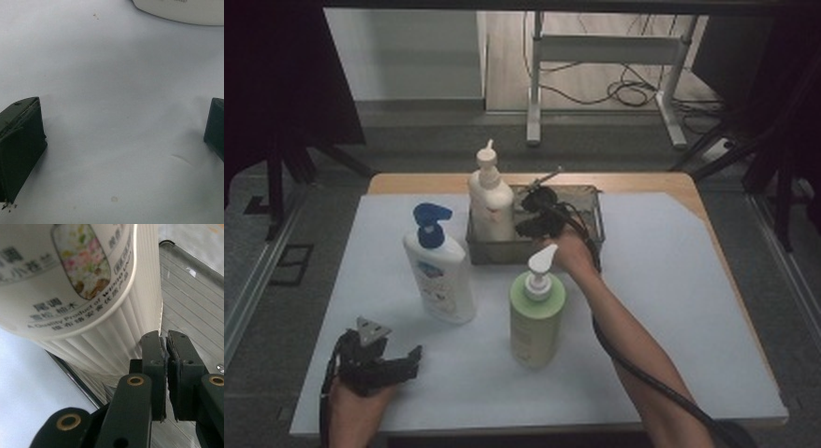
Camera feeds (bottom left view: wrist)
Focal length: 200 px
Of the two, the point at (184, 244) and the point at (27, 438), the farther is the point at (184, 244).
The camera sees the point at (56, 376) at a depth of 18.3 cm.
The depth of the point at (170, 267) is 19.8 cm.
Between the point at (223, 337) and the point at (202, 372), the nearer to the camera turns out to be the point at (202, 372).
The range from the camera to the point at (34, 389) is 18.3 cm.
